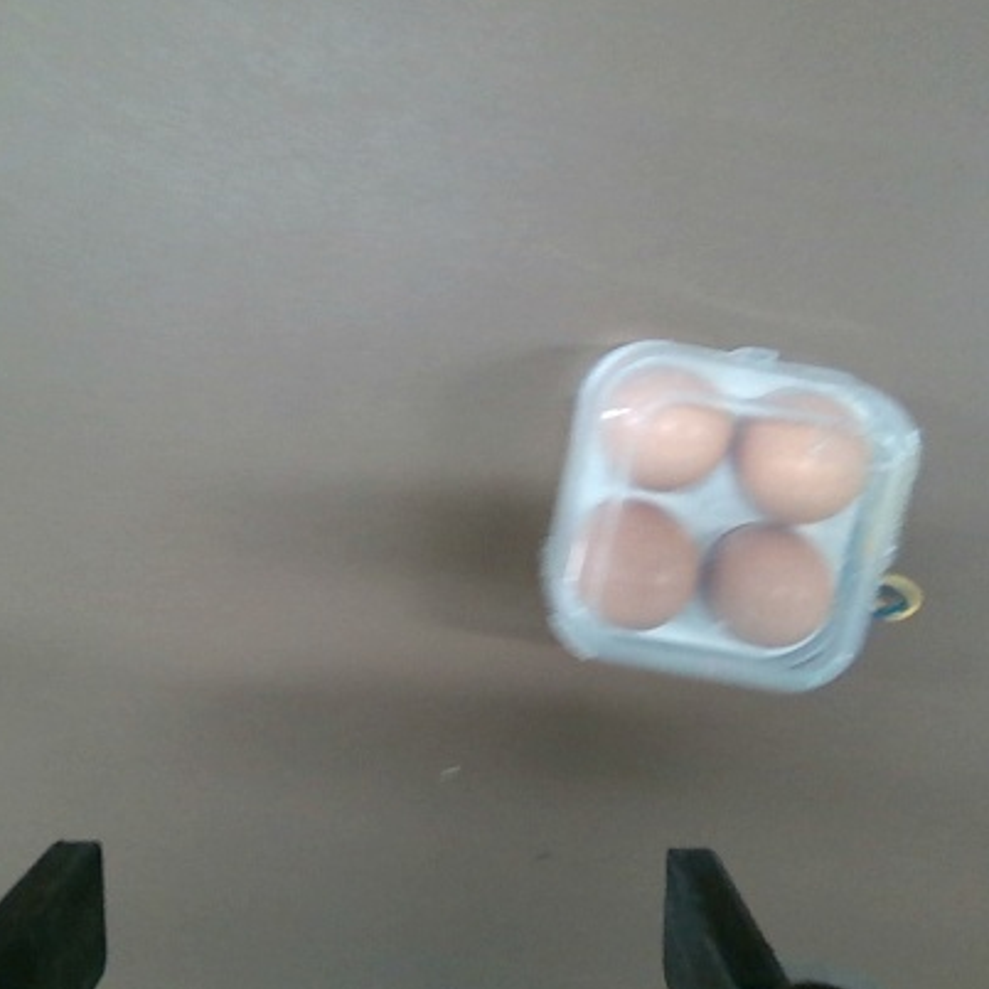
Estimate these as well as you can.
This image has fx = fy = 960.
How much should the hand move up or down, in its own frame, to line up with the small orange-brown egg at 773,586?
Up by 2.4 centimetres
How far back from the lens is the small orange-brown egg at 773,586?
30.3 centimetres
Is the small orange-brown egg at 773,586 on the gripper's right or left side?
Right
